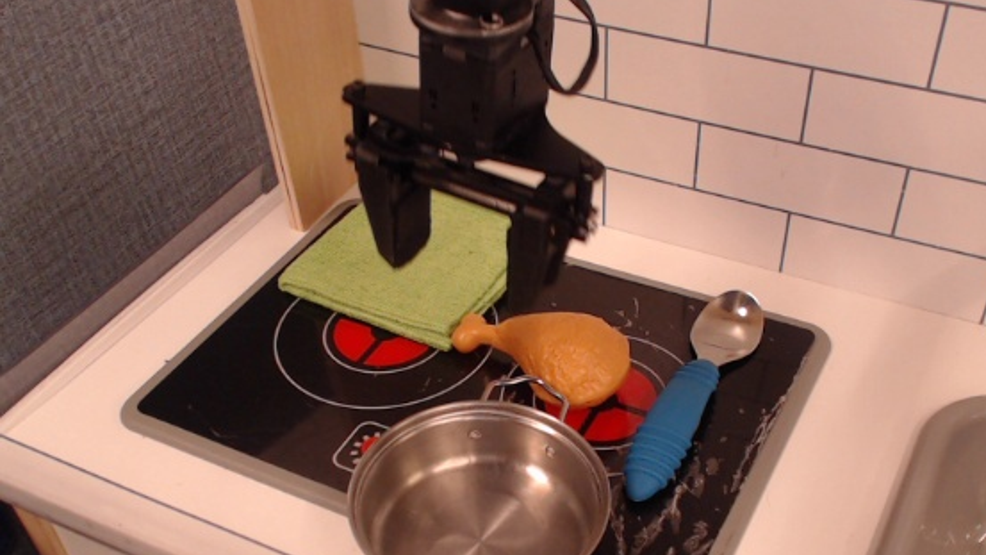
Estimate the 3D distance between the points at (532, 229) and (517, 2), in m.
0.07
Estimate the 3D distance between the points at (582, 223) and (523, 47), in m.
0.06
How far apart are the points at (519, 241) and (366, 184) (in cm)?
6.5
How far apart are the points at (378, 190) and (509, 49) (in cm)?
7.7
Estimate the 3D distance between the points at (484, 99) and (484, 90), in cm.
0.3
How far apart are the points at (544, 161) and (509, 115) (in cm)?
2.1
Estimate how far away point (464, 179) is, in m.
0.39
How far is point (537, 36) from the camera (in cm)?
37.2
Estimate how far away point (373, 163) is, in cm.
39.4
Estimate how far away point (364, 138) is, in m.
0.40
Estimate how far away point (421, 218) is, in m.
0.43
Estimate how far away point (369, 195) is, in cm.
40.5
